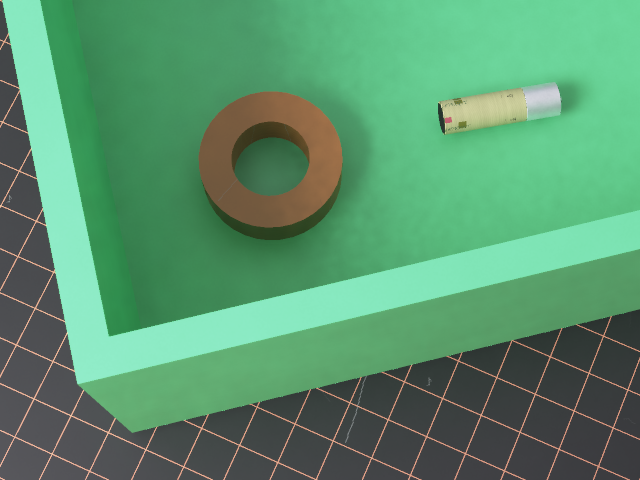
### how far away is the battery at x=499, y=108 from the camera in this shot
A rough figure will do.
approximately 21 inches

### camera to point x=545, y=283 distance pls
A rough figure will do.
approximately 17 inches

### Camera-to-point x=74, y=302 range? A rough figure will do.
approximately 16 inches

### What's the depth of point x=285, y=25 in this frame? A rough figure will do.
approximately 22 inches

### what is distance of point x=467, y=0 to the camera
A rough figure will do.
approximately 23 inches

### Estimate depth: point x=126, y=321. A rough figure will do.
approximately 19 inches

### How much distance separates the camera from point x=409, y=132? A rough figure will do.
approximately 22 inches

